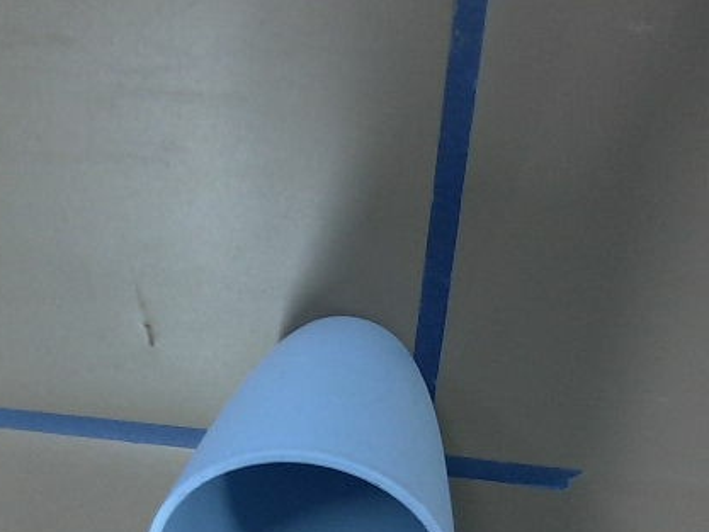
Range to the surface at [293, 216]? Its depth is about 0.267m.
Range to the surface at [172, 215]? Its depth is about 0.271m.
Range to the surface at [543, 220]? Its depth is about 0.260m.
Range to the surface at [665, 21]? Its depth is about 0.235m.
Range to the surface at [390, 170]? Its depth is about 0.258m.
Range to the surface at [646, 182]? Its depth is about 0.252m.
